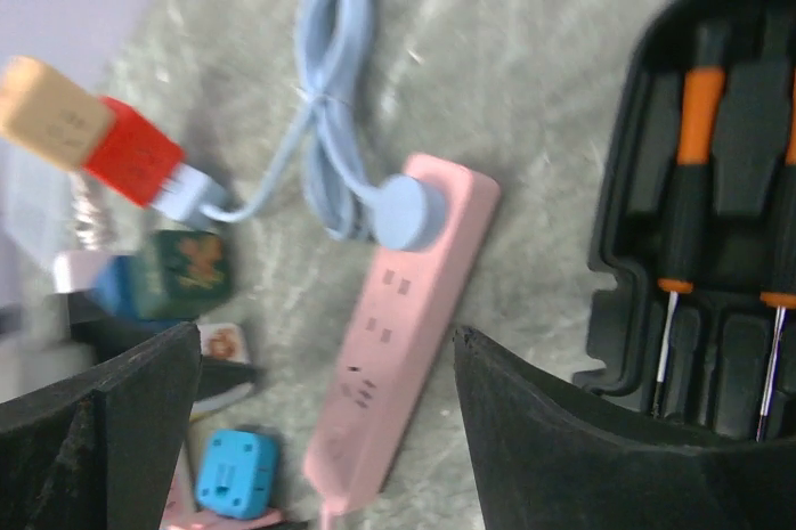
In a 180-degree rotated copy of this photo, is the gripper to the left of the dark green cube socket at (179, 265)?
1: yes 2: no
1
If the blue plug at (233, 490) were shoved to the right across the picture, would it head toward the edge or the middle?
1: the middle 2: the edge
1
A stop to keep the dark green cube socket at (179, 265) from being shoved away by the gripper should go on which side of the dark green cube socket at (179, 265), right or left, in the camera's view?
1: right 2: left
2
